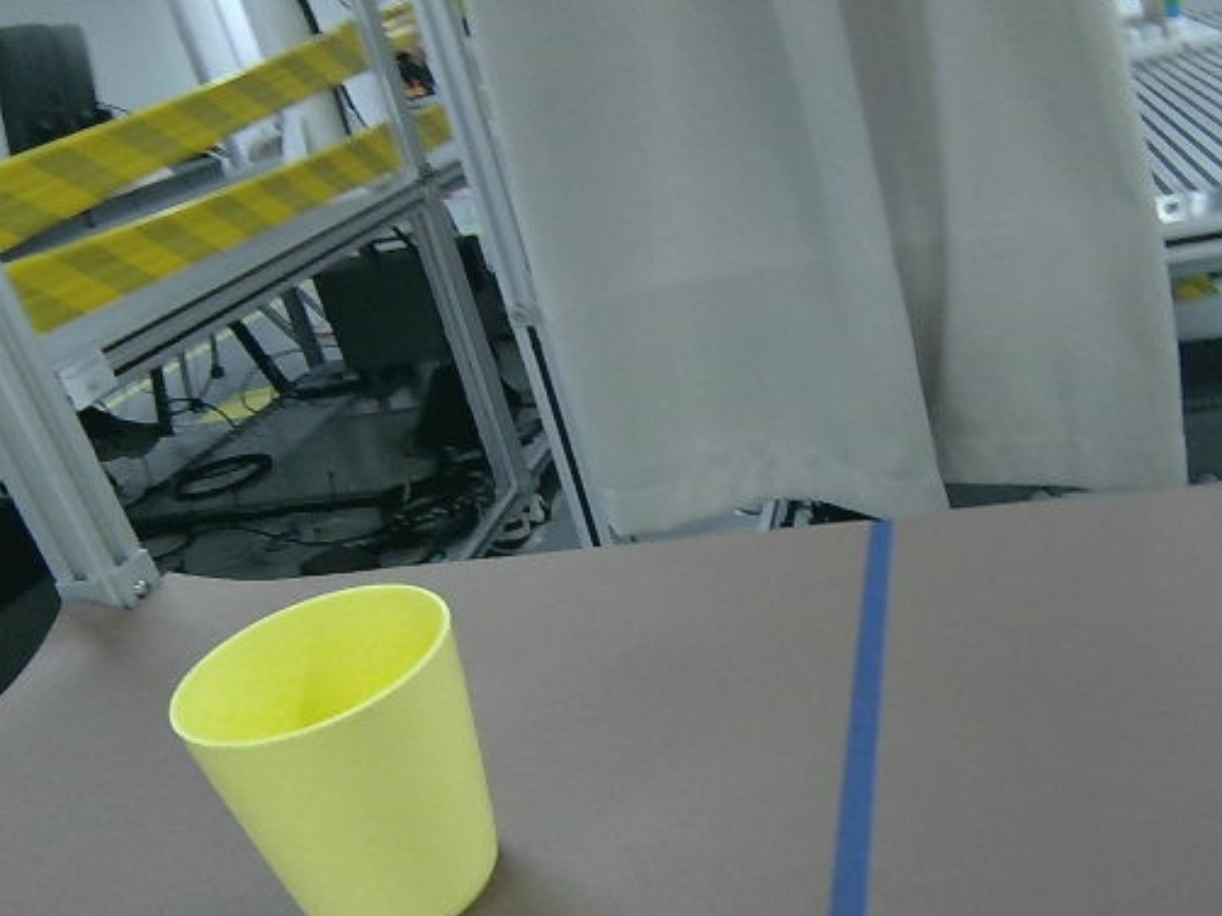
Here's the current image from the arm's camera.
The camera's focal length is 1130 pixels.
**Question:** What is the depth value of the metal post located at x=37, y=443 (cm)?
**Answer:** Approximately 57.8 cm.

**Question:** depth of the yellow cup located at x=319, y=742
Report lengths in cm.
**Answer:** The camera is 30.4 cm from the yellow cup located at x=319, y=742.

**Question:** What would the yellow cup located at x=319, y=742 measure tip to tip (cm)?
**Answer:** Around 11.0 cm, longest side.

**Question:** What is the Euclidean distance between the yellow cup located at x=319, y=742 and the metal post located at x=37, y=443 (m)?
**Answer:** About 0.380 m.

